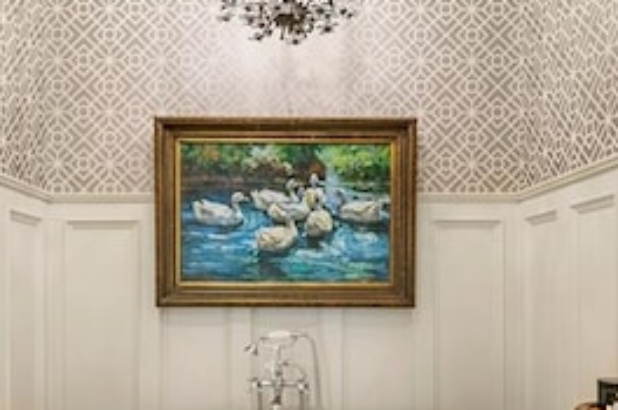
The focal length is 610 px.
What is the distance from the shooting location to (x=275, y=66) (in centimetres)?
279

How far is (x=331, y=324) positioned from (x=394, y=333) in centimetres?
28

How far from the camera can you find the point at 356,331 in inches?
105

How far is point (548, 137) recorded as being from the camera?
103 inches

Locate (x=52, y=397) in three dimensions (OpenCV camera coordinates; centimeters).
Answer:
(-111, 83, 250)

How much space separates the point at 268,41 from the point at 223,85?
0.90ft

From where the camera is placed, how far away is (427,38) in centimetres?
285

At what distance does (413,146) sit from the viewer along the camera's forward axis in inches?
107

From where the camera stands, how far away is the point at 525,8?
282 centimetres

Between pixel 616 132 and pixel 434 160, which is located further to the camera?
pixel 434 160

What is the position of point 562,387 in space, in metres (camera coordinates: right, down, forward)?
(0.97, 0.71, 2.31)

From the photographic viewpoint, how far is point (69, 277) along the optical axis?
2643mm

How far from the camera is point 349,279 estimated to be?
265 centimetres

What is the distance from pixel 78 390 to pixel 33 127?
114 centimetres

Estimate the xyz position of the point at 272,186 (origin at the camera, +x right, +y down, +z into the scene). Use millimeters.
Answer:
(-165, -63, 2686)

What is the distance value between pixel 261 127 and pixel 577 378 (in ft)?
5.27

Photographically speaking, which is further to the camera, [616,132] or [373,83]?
[373,83]

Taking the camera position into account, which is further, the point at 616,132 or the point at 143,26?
the point at 143,26

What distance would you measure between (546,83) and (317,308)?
4.31ft

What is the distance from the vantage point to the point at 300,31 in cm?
220

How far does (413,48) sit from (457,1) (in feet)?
0.93
